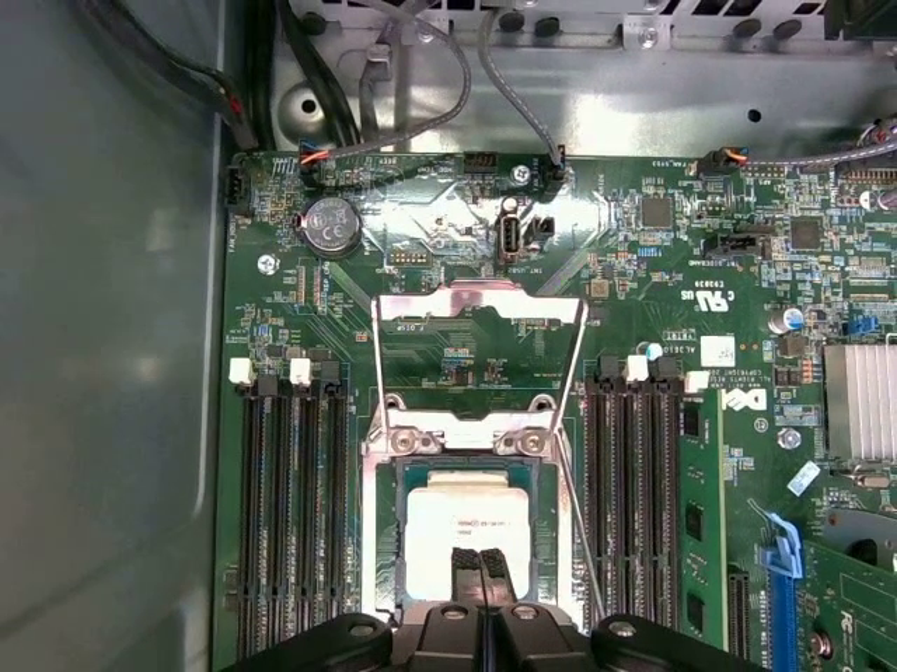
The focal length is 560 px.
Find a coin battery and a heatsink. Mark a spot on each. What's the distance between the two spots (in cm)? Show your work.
Coin battery: at (332, 223), depth ≈ 20.3 cm
Heatsink: at (858, 399), depth ≈ 19.7 cm
Difference across the image ≈ 20.0 cm
Depth difference = 20.3 - 19.7 = 0.6 cm
Total distance = sqrt(difference across the image^2 + depth difference^2) = sqrt(20.0^2 + 0.6^2) = 20.0 cm
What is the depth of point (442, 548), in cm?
19.1
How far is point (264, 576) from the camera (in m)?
0.197
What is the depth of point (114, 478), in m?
0.142
